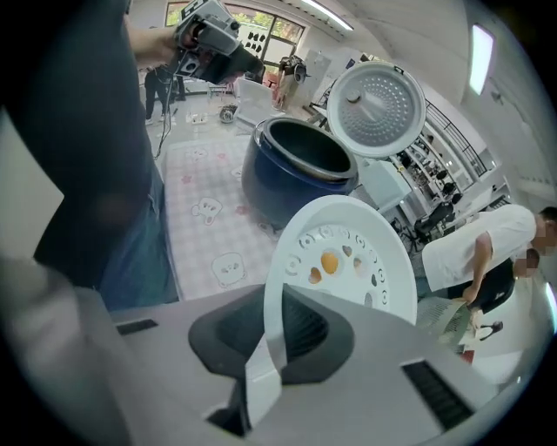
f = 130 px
> Determine the distance from the surface at [390, 237] to the tray seen at [348, 260]. Answer in centimetres.
roughly 7.5 cm
> Guess how far the tray seen at [348, 260] is from the lens. Answer in centimetres.
roughly 14.9 cm
> At what distance from the camera does the surface at [270, 178] appear? Answer in centimetres.
roughly 23.6 cm
> So which is further, the surface at [170, 135] or the surface at [339, 256]?
the surface at [170, 135]
> distance from the surface at [270, 178] to the surface at [170, 135]? Answer in centimetres.
roughly 246.9 cm
> Tell me how far into the scene the surface at [390, 237] sits, measured from the camera. Answer in centimetres.
roughly 15.1 cm
